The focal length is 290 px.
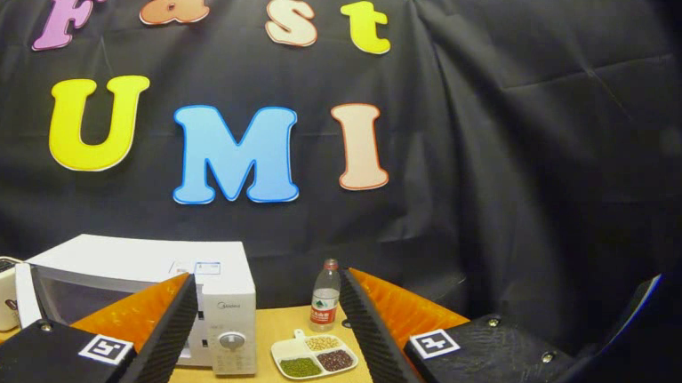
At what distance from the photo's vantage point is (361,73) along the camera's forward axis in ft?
2.919

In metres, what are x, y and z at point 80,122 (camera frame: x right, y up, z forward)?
(-0.697, 0.198, 0.507)

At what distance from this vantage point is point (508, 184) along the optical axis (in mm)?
746

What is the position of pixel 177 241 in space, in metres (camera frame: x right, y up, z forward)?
(-0.423, -0.165, 0.657)

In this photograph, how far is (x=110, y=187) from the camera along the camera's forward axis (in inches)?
22.30

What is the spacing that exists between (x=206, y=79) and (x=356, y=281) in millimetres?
766

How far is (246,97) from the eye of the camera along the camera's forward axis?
2.389ft

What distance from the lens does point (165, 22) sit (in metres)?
0.599

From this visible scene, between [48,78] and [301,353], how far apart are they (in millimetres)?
1088

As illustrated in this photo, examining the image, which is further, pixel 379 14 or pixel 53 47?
pixel 379 14

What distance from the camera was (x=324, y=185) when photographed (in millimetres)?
832

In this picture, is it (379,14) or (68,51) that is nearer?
(68,51)

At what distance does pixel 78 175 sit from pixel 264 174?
1.762 ft

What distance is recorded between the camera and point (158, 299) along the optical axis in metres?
0.109

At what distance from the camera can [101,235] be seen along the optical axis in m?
0.557

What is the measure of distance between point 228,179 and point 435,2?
109.0cm

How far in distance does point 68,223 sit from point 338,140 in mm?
853

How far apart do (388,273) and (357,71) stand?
76.8cm

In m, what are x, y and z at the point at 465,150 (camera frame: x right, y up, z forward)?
(0.416, 0.134, 0.866)

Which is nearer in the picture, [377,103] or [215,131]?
[215,131]

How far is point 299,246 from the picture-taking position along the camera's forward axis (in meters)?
0.804
